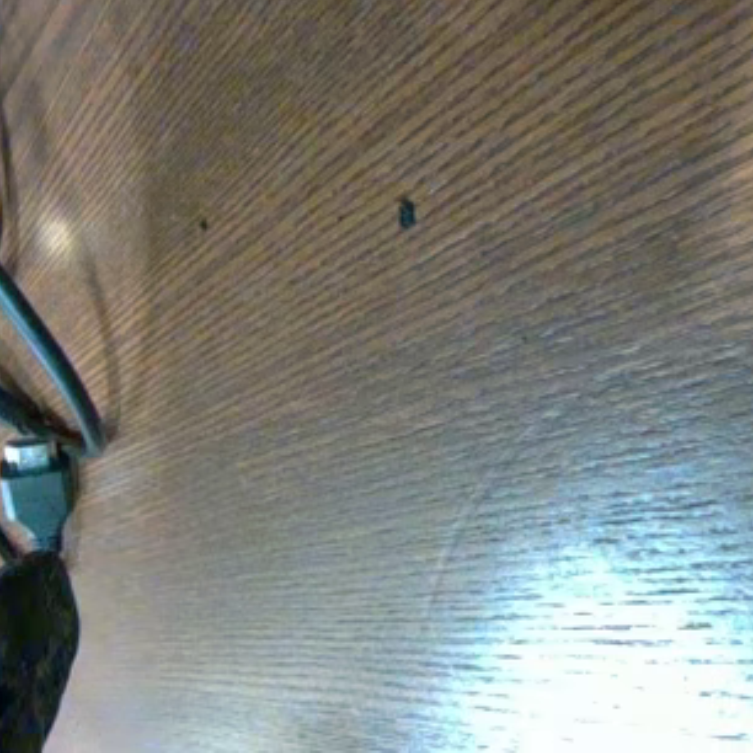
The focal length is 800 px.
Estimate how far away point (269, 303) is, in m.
0.17
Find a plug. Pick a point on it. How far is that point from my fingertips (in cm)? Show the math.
Where the fingertips would meet: at (466, 600), depth ≈ 9.5 cm
Plug: at (35, 468), depth ≈ 27.1 cm
Ahead = object depth - fingertip depth = 27.1 - 9.5 = 17.6 cm
Right of the fingertips ≈ -14.8 cm
Down from the fingertips ≈ 2.0 cm
Straight-line distance = sqrt(ahead^2 + right^2 + down^2) = sqrt(17.6^2 + (-14.8)^2 + 2.0^2) = 23.1 cm
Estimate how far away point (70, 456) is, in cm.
26.9
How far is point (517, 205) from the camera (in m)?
0.12
